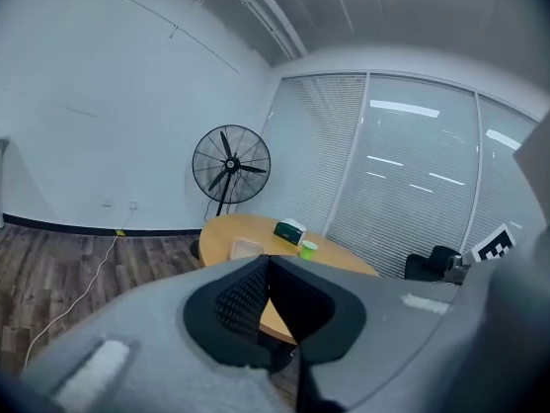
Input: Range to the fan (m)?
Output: 1.4
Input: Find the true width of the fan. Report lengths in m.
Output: 0.8
